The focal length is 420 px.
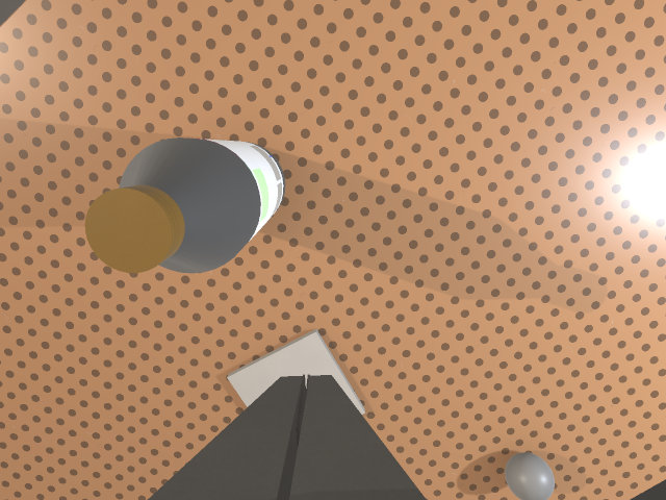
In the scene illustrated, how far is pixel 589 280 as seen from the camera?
34.7cm

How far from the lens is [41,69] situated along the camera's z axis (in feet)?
1.014

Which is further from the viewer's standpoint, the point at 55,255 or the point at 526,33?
the point at 55,255

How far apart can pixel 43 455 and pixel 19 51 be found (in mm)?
351

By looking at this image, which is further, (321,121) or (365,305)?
(365,305)

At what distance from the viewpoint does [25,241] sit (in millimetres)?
341

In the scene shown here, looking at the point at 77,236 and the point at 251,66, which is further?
the point at 77,236

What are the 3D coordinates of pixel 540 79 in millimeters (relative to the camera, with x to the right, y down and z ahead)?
(155, -127, 310)

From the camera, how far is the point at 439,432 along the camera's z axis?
0.383 m

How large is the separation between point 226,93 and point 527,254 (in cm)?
27.0

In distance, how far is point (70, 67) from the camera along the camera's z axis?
309mm

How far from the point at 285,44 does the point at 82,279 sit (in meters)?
0.251

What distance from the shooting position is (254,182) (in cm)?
21.1

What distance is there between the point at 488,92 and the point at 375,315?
196 mm

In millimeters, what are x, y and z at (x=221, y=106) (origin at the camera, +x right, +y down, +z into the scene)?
(-85, -108, 315)

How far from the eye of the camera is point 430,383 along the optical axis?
1.216 feet

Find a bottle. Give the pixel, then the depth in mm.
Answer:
(202, 197), 172 mm

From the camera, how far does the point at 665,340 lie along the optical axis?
360mm

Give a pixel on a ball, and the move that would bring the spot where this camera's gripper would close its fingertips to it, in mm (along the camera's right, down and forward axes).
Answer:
(529,477), offset (174, 150, 233)
